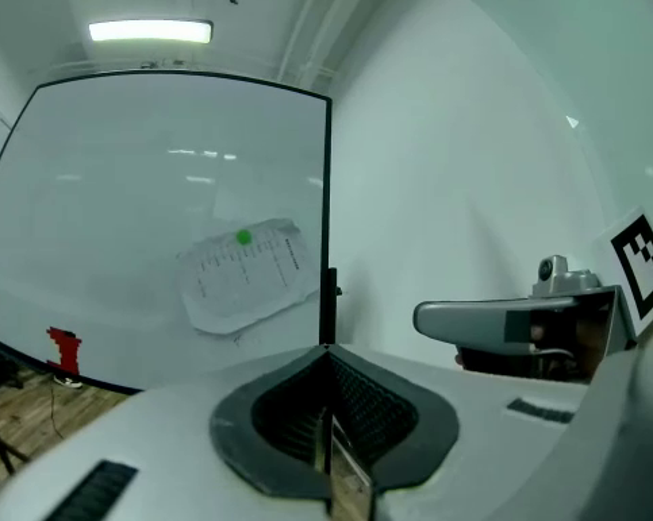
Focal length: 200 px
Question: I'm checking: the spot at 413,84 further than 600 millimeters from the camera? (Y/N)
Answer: Y.

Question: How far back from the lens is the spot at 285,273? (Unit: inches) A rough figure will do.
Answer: 19

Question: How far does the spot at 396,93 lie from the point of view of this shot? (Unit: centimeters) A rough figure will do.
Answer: 100

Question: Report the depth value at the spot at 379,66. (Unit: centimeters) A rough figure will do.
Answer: 116

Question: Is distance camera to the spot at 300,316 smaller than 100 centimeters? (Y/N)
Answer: Y.

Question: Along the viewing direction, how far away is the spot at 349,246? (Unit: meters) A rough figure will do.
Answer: 1.39

